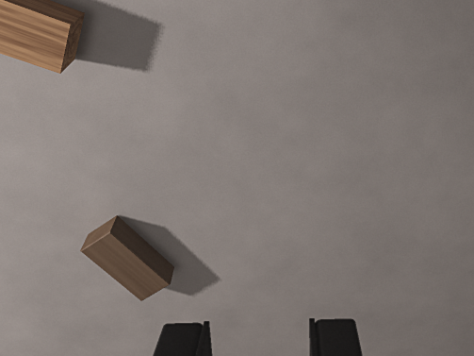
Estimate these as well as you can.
Per the wrist feed, pointing the jaws at the block at (x=14, y=22) needs a move up.
Only counting the approach direction, the block at (x=14, y=22) is forward of the fingertip plane by 7.5 in.
